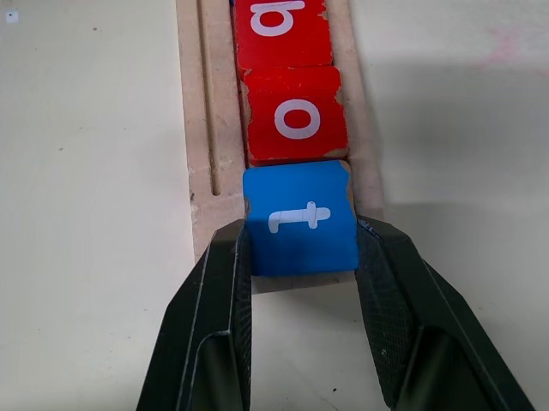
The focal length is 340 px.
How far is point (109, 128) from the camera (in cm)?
12.8
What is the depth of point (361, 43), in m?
0.131
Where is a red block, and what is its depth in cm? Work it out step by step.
Location: (296, 124)
Opposite edges: (250, 118), (343, 110)
Size in pixels = √((343 − 250)² + (118 − 110)²) = 93 px
Physical size ≈ 3.0 cm
Distance = focal length × physical size ÷ size in pixels = 340 × 3.0 ÷ 93 = 11.0 cm
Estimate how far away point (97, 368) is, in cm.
11.5
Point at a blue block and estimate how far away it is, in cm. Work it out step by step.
Location: (300, 214)
Opposite edges: (296, 165), (305, 273)
Size in pixels = √((305 − 296)² + (273 − 165)²) = 108 px
Physical size ≈ 3.1 cm
Distance = focal length × physical size ÷ size in pixels = 340 × 3.1 ÷ 108 = 9.8 cm
